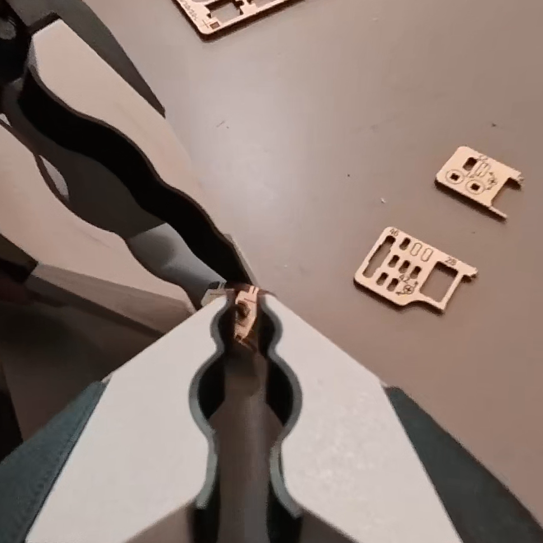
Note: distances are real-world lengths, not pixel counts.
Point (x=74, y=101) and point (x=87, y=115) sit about 0.2 inches from each other.
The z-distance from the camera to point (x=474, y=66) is 9.1 inches.
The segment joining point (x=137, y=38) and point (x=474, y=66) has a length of 6.5 inches.
